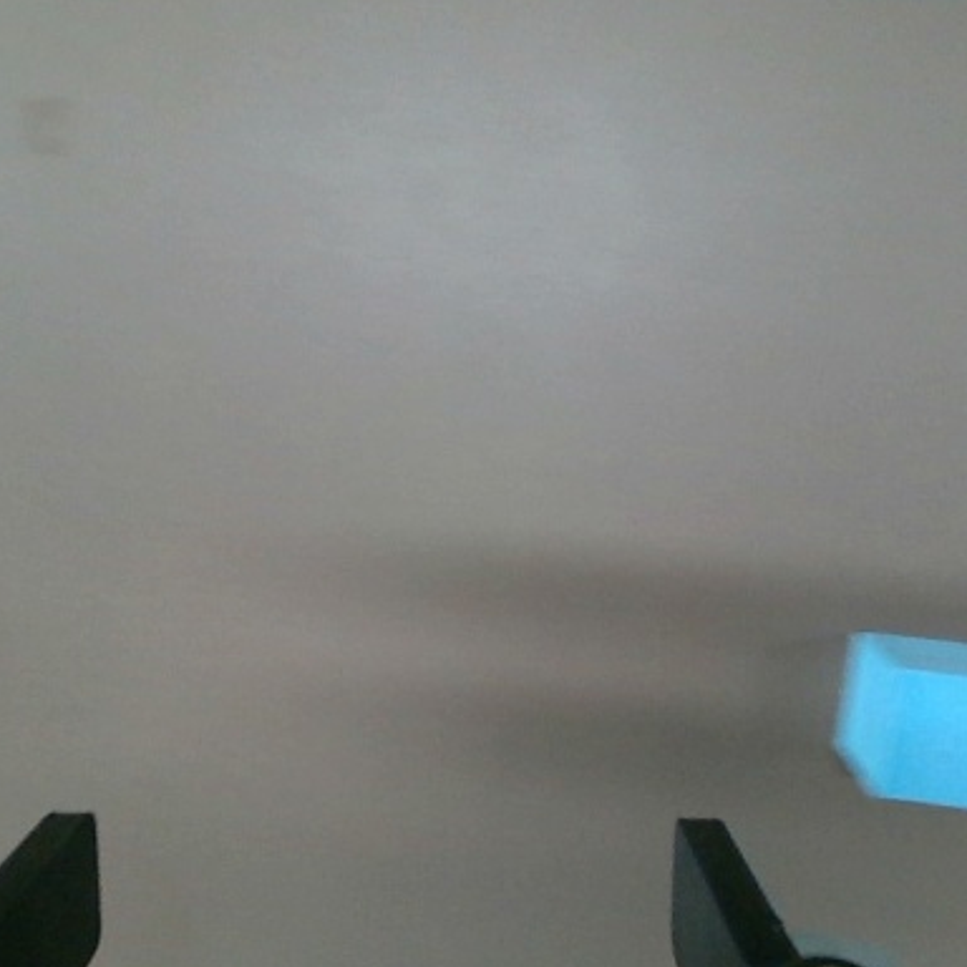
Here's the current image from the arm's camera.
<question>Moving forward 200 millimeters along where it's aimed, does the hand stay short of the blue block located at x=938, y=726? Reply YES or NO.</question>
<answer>YES.</answer>
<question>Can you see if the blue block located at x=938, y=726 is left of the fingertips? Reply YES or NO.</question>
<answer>NO.</answer>
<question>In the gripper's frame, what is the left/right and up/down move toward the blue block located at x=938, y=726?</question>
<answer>225 millimeters right / 76 millimeters down.</answer>
